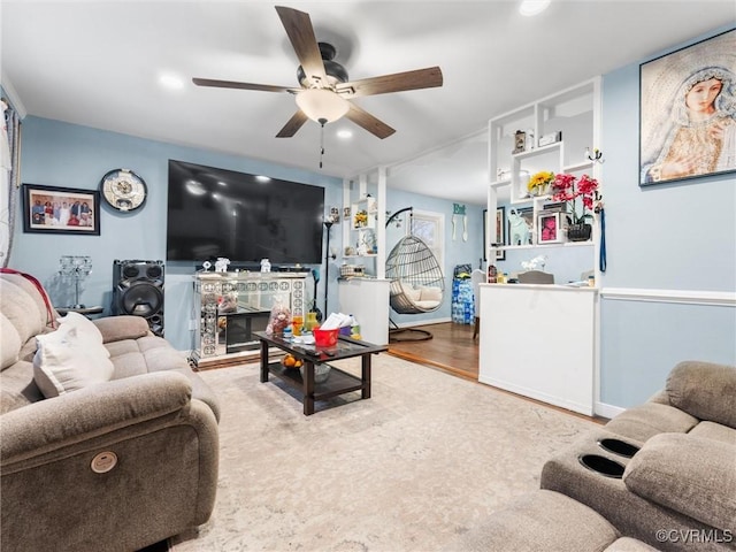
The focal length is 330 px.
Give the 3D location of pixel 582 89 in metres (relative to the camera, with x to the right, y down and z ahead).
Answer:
(1.66, -1.44, 2.57)

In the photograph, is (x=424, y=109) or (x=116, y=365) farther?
(x=424, y=109)

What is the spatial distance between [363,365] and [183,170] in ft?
9.92

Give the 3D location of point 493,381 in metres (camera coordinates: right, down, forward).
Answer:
(1.14, 0.95, 3.01)

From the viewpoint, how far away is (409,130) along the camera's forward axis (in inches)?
134

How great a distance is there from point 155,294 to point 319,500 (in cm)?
283

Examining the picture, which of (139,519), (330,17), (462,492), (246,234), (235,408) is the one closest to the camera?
(139,519)

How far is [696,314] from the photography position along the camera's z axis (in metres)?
2.07

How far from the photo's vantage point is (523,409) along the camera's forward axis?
8.19ft

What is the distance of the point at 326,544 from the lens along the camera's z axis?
4.13 feet

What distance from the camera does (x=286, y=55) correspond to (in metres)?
2.21

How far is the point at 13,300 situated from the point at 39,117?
2.70m

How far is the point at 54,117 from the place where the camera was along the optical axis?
10.6 feet

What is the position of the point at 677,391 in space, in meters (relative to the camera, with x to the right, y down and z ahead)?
(1.33, 0.50, 1.43)

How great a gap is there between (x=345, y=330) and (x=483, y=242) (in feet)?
16.8

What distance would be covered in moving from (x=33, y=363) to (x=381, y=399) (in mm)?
2081

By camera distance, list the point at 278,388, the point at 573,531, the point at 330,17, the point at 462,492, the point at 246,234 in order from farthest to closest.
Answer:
the point at 246,234 > the point at 278,388 > the point at 330,17 > the point at 462,492 > the point at 573,531

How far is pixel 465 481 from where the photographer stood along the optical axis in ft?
5.40

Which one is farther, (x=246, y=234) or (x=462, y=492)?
(x=246, y=234)

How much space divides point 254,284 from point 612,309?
12.0 feet

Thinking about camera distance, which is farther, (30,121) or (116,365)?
(30,121)

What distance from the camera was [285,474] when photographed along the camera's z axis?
170cm

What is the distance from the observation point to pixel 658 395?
153cm
